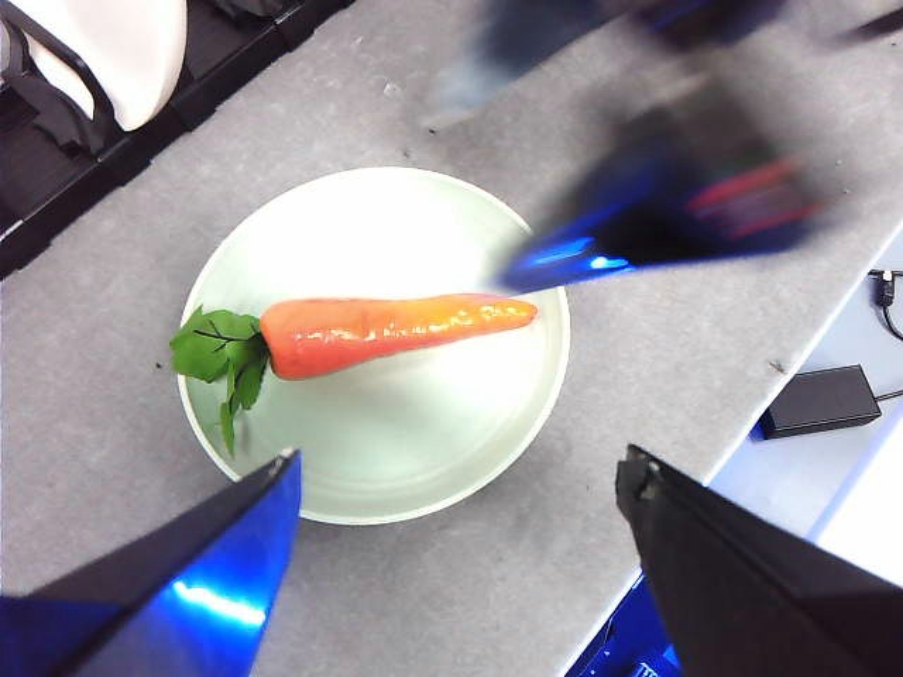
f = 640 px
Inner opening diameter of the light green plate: 7.6 inches
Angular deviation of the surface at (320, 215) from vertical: 48 degrees
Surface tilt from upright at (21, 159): 84 degrees
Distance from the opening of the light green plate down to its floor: 0.8 inches
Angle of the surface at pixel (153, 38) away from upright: 30 degrees
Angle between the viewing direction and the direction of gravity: 25 degrees
